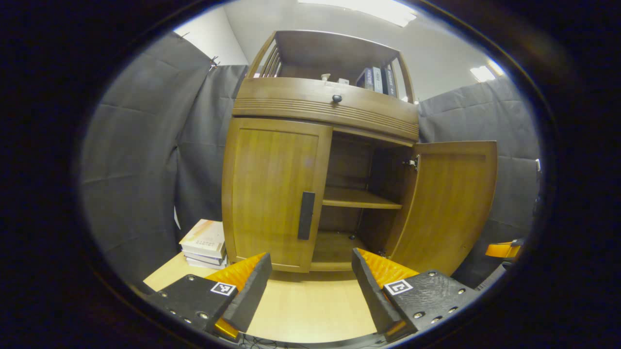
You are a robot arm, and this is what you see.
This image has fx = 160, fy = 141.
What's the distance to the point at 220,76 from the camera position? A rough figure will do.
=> Close to 83 cm.
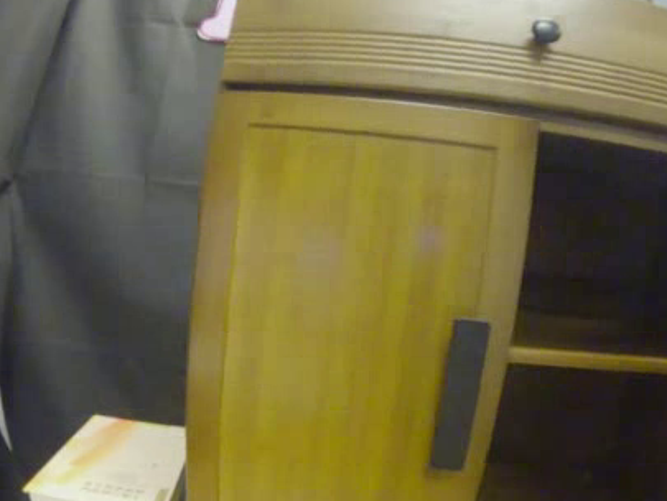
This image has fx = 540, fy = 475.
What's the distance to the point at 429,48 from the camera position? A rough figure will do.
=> Close to 46 cm.
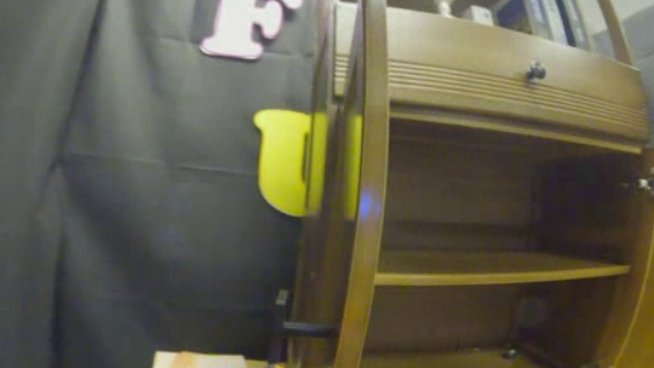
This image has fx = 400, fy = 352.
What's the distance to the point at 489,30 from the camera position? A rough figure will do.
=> Close to 53 cm.
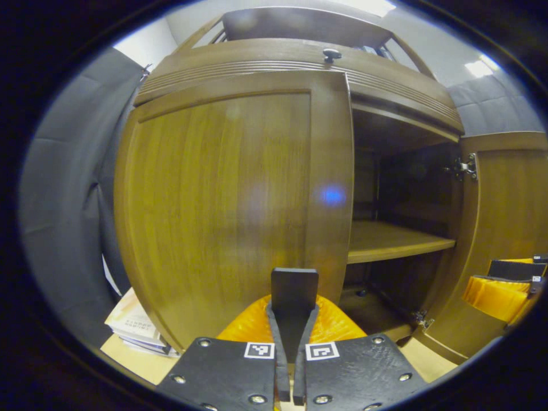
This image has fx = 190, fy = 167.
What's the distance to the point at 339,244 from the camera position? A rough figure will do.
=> Close to 14 cm.
